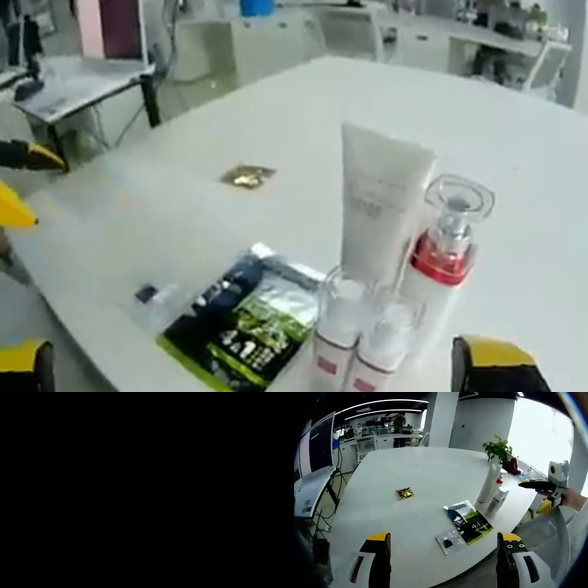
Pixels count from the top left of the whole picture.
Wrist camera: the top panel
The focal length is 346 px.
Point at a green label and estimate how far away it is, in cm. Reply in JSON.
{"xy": [241, 327], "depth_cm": 29.7}
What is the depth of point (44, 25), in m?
3.467
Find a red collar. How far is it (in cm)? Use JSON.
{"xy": [442, 249], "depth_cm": 17.3}
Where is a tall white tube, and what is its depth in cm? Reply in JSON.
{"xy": [380, 205], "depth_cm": 19.2}
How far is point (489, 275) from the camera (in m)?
0.304
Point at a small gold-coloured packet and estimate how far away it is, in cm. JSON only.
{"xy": [248, 174], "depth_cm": 53.3}
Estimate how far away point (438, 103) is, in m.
0.734
